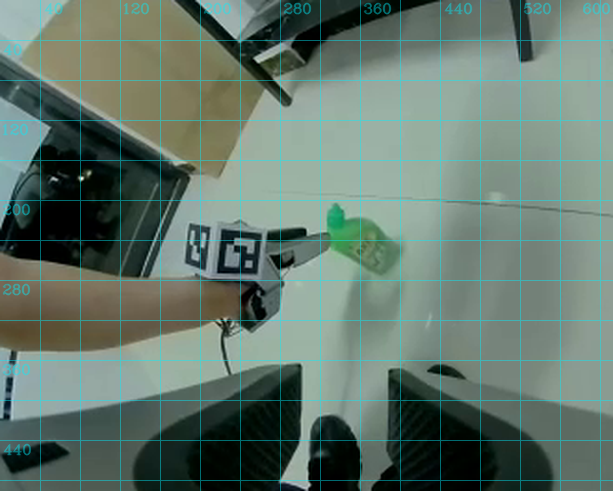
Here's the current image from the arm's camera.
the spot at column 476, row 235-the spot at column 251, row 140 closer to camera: spot at column 476, row 235
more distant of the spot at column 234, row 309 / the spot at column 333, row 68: spot at column 333, row 68
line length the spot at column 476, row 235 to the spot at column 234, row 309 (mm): 459
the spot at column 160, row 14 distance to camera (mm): 961
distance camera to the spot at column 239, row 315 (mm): 392
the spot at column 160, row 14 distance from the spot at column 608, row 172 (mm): 1613
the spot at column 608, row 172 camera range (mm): 338
